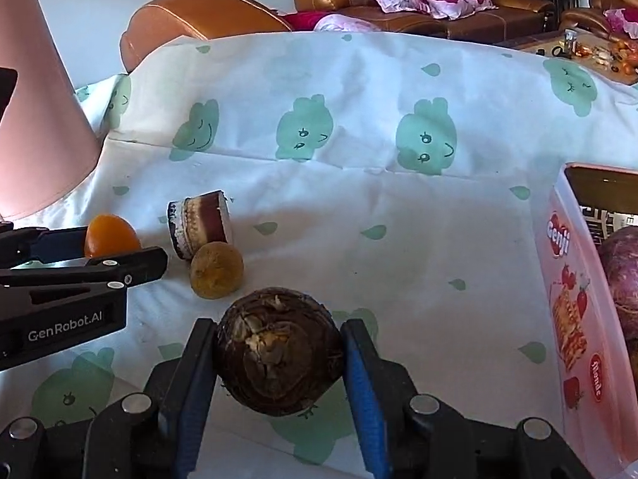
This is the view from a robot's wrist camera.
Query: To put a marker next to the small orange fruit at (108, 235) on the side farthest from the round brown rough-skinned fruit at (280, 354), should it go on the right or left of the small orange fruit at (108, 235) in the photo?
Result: left
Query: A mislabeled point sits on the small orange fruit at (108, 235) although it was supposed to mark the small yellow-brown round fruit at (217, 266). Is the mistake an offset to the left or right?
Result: left
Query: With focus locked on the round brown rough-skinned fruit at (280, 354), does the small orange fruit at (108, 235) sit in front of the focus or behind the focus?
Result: behind the focus
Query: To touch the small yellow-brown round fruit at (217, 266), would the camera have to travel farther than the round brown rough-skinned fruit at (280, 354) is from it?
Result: yes
